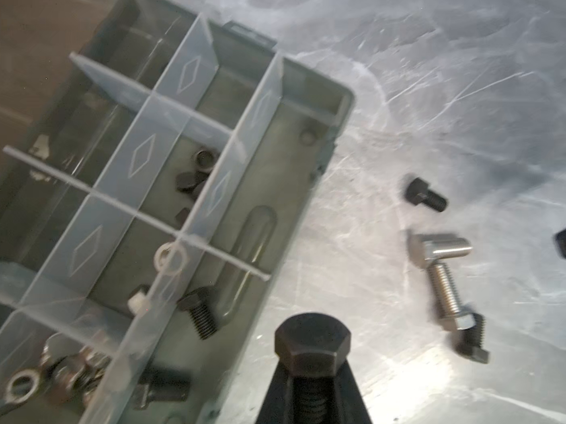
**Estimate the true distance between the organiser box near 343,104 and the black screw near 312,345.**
Estimated: 19.1 cm.

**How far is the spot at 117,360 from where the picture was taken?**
The spot at 117,360 sits about 16.6 cm away.

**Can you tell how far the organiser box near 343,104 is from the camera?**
21.8 cm, roughly.

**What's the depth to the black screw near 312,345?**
Roughly 7.2 cm from the viewpoint.

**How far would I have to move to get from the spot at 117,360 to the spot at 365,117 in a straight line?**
About 25.7 cm.

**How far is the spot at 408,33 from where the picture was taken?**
Close to 27.3 cm.

